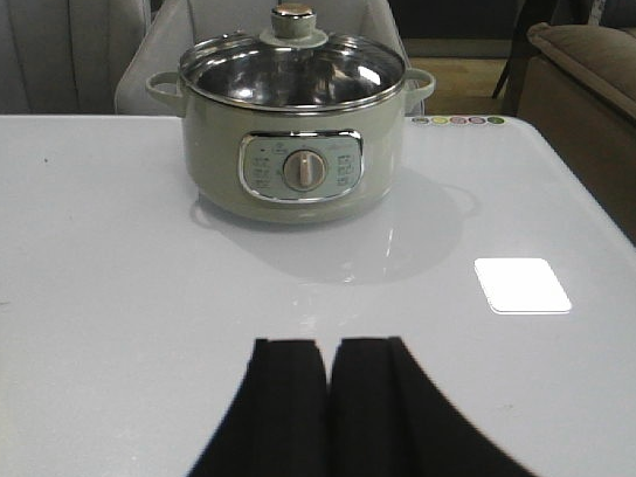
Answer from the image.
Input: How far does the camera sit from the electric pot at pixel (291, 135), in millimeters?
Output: 524 millimeters
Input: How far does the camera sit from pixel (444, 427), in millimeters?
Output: 86 millimeters
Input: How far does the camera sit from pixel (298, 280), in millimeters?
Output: 544 millimeters
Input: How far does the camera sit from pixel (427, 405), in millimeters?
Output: 92 millimeters
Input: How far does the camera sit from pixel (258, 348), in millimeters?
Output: 117 millimeters
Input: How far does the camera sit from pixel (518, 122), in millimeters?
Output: 841 millimeters
